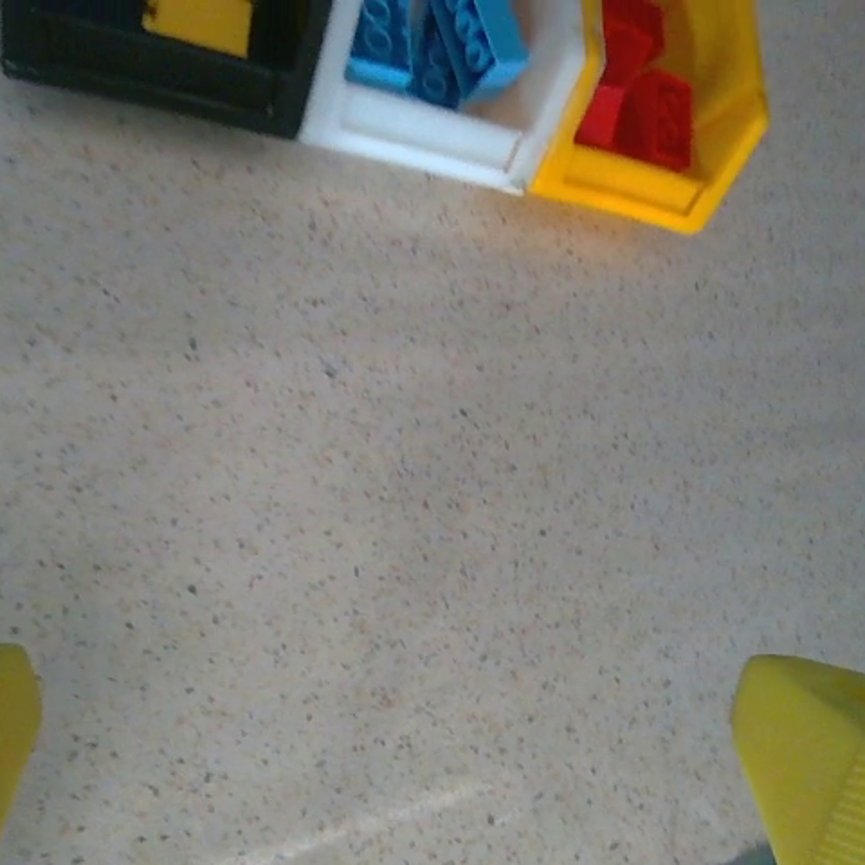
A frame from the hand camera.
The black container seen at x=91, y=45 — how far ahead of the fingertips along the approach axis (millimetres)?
240 mm.
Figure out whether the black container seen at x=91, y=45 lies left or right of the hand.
Left.
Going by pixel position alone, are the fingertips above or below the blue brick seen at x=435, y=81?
Below.
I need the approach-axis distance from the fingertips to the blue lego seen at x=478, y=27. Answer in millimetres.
322 mm.
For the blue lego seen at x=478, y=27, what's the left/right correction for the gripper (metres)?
Right by 0.044 m.
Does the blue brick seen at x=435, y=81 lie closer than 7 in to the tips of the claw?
No.
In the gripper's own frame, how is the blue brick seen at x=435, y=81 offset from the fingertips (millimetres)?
Right by 24 mm; up by 70 mm; forward by 330 mm.
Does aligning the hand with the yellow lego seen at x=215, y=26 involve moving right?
No.
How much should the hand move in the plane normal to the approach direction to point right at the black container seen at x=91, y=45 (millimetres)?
Left by 116 mm; up by 84 mm.
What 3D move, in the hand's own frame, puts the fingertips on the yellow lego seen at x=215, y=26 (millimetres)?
Left by 74 mm; up by 92 mm; forward by 277 mm.
